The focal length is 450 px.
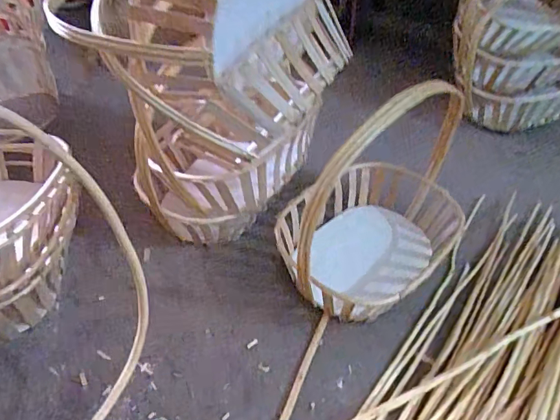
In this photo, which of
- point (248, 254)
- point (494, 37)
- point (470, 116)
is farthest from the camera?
point (470, 116)

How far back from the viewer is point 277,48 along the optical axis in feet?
2.42

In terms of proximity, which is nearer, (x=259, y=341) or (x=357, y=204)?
(x=259, y=341)

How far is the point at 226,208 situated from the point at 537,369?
594mm

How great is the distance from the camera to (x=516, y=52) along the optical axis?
1.25 m

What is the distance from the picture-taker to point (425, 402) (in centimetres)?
71.5

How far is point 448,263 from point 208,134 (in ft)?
1.89

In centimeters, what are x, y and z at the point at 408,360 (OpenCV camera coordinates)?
(22.5, 26.3, 80.1)

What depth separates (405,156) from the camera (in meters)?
1.02

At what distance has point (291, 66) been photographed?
2.861 feet

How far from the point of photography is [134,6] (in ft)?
1.95

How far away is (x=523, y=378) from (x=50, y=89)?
3.829ft

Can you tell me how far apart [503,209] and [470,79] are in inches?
16.86

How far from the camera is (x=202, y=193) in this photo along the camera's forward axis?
32.73 inches

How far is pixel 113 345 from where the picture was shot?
0.82 metres

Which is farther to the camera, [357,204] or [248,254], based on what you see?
[357,204]

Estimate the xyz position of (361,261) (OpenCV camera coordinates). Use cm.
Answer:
(17.0, 10.7, 95.3)

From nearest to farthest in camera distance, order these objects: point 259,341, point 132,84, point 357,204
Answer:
point 132,84, point 259,341, point 357,204

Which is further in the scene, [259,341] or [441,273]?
[441,273]

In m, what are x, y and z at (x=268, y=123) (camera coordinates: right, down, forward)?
(-0.019, -0.139, 0.722)

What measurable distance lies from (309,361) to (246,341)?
0.12 metres

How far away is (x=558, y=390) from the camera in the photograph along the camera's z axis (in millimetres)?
718

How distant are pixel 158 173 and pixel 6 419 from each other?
0.47 metres
